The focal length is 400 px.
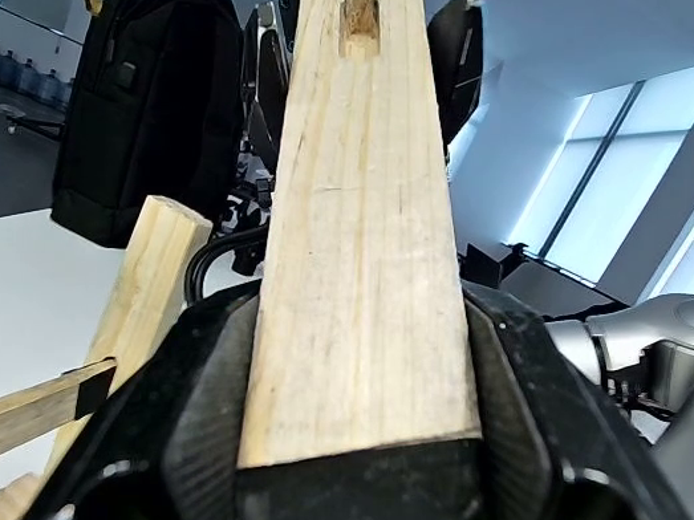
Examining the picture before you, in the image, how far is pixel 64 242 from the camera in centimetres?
68.9

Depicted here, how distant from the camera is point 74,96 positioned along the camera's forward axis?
673 mm

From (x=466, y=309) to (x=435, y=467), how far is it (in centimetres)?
3.0

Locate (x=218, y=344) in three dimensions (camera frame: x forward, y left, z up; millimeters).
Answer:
(67, 21, -14)

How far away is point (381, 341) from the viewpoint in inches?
2.98

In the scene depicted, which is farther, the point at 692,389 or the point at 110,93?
the point at 110,93

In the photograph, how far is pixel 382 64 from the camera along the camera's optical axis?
0.12m

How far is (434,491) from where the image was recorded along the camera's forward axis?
0.205 ft

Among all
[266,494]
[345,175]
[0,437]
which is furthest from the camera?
[0,437]

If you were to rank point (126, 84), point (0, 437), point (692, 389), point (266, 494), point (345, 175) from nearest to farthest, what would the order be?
1. point (266, 494)
2. point (345, 175)
3. point (0, 437)
4. point (692, 389)
5. point (126, 84)

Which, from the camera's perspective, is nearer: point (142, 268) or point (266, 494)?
point (266, 494)

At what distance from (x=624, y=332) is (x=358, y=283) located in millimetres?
288

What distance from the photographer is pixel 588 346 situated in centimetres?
28.4

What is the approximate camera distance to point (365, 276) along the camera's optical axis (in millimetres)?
83

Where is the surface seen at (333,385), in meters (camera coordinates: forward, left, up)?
(0.072, 0.002, -0.023)

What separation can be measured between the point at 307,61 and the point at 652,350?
297mm

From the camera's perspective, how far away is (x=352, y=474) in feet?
0.21

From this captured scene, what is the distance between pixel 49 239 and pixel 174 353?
2.492 feet

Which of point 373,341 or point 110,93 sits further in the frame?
point 110,93

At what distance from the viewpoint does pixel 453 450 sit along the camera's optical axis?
65 millimetres

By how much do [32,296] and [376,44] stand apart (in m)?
0.57

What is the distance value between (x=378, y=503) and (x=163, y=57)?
71.7 centimetres

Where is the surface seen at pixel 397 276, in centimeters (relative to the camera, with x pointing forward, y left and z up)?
(8.3, -1.1, -0.3)
